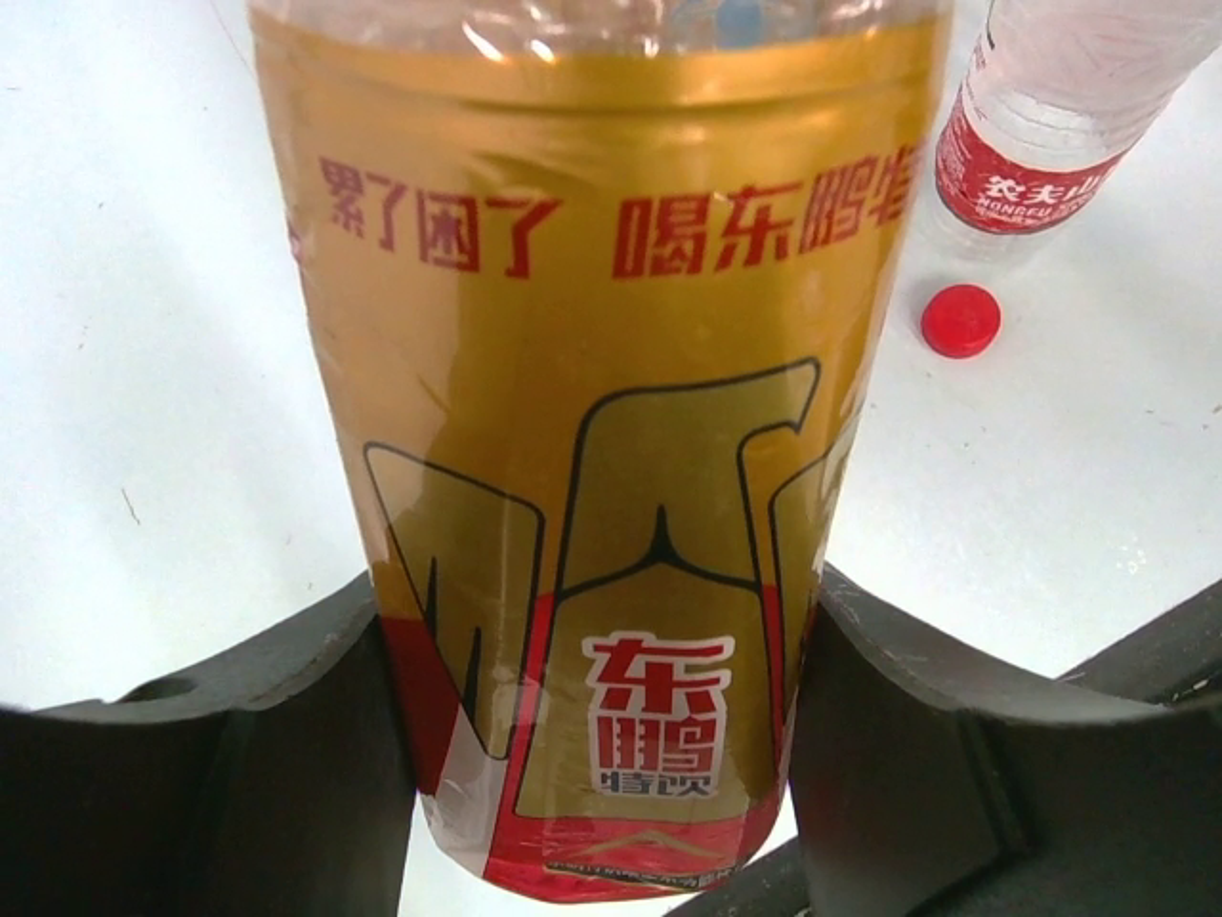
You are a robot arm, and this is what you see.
> Which of the bottle seen at (1072,77) or the red cap seen at (961,323) could the wrist camera touch with a shorter straight move?
the bottle
> To push the bottle seen at (1072,77) off the farther of the photo's left and right edges, which side of it do I poke, right or left?
right
